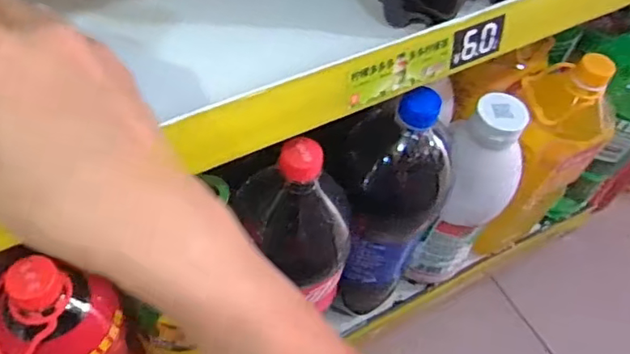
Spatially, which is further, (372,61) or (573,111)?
(573,111)

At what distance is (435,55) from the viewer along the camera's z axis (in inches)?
14.36

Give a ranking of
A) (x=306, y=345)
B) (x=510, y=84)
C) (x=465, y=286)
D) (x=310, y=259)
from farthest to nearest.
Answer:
(x=465, y=286), (x=510, y=84), (x=310, y=259), (x=306, y=345)

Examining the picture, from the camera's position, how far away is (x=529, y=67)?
0.58 metres

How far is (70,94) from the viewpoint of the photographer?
0.656 feet

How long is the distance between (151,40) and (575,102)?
1.300ft

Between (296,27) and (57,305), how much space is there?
0.776 feet

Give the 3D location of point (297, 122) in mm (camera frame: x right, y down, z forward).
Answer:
(-11, -33, 339)

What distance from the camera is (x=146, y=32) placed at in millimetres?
346

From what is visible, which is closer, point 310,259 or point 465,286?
point 310,259

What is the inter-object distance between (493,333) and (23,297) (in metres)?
0.82

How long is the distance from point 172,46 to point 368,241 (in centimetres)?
27.1

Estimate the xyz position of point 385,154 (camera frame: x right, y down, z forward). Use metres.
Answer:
(0.058, -0.019, 0.461)

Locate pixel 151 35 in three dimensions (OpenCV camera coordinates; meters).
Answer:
(-0.103, -0.089, 0.345)

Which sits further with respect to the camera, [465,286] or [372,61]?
[465,286]

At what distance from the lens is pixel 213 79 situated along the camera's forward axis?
1.067 feet

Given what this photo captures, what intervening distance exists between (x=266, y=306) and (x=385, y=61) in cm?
18.5

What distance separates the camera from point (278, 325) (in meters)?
0.22

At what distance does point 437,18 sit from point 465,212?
255 mm

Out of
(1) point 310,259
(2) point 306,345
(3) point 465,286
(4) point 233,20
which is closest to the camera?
(2) point 306,345

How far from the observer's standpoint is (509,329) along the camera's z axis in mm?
935

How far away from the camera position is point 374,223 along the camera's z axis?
51.1 centimetres

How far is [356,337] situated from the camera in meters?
0.66
